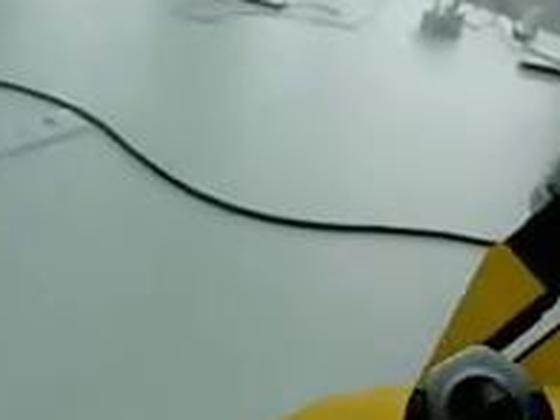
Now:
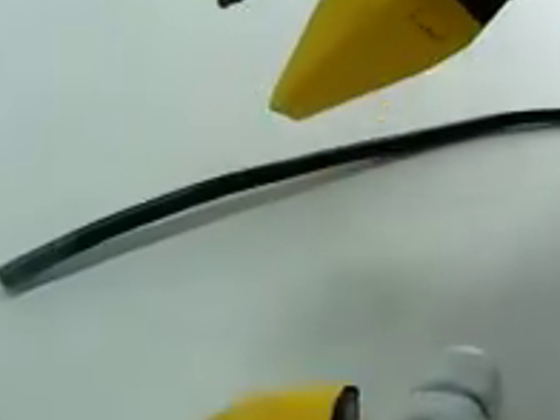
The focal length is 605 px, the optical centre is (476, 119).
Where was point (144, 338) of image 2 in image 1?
out of view
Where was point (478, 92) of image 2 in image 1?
out of view
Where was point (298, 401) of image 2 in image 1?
on the gripper
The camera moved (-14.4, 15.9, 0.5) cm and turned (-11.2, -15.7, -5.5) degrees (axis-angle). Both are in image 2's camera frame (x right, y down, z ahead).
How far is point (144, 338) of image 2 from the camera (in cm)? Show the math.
Match in image 1: out of view, so can't triangulate
Estimated depth ≈ 13.1 cm
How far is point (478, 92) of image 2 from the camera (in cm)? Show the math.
Match in image 1: out of view, so can't triangulate
Estimated depth ≈ 27.1 cm
